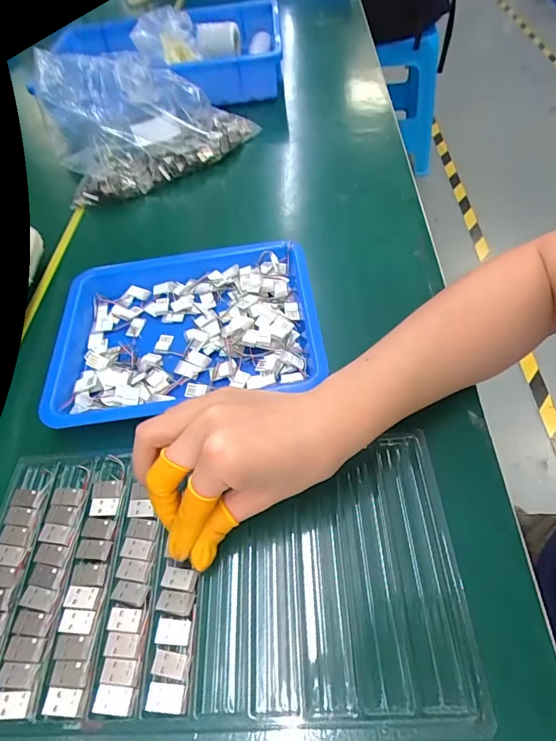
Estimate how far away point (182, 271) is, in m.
0.352
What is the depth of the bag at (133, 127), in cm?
57.4
